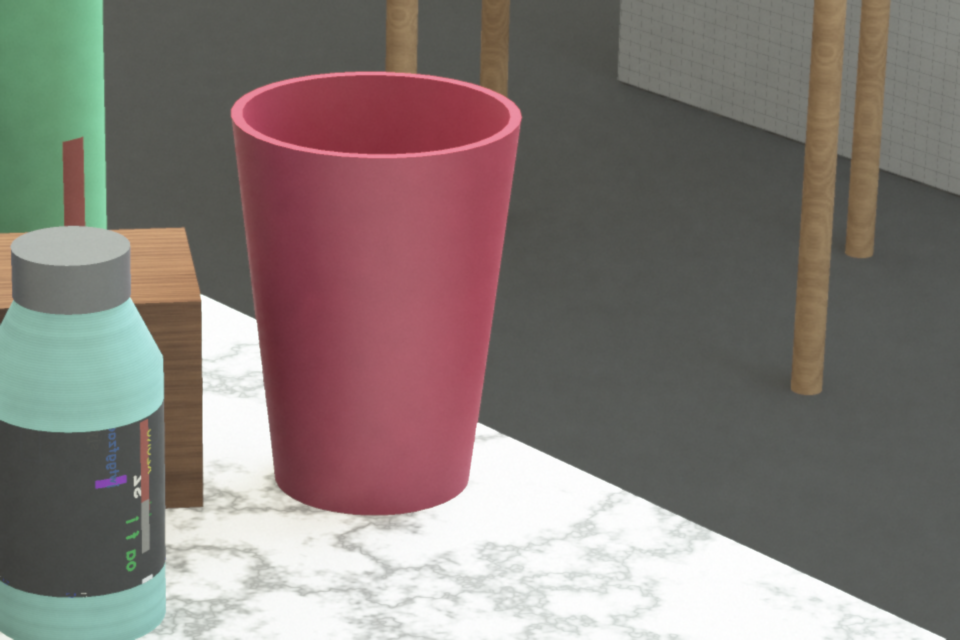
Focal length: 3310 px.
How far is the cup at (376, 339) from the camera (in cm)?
96.4
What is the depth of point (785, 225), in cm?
339.4
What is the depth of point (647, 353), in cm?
304.6
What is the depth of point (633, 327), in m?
3.109
